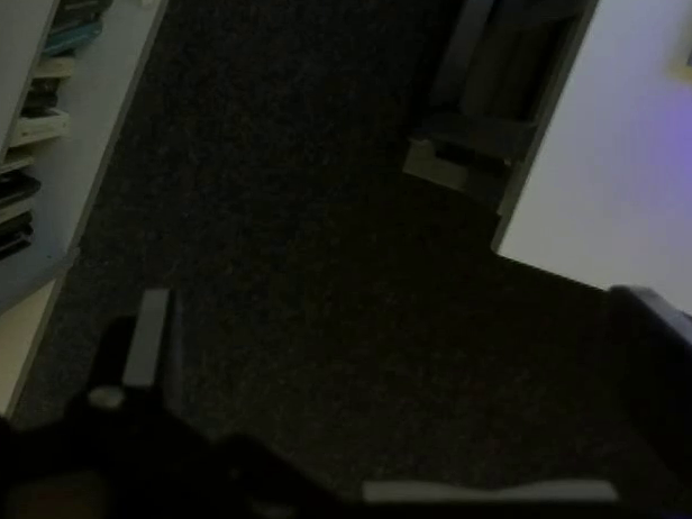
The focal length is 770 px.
how far away is the point at (267, 67) from the camera in this shot
Give it in meters. Answer in JSON. Answer: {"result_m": 1.31}
Next: the point at (440, 60) or the point at (591, 194), which is closer to the camera? Answer in JSON. Answer: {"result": "point at (591, 194)"}
Which is closer to where the photo was taken from, the point at (629, 176) or the point at (282, 66)? Answer in JSON. Answer: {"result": "point at (629, 176)"}
I want to know how far the point at (282, 66) is from the point at (440, 60). Give it in meters. Answer in JSON. Answer: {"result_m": 0.27}
What's the depth to the point at (427, 336) (meters)? Answer in JSON. Answer: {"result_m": 1.42}
Camera distance of the point at (539, 447) (meters)? Answer in JSON. Answer: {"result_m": 1.47}
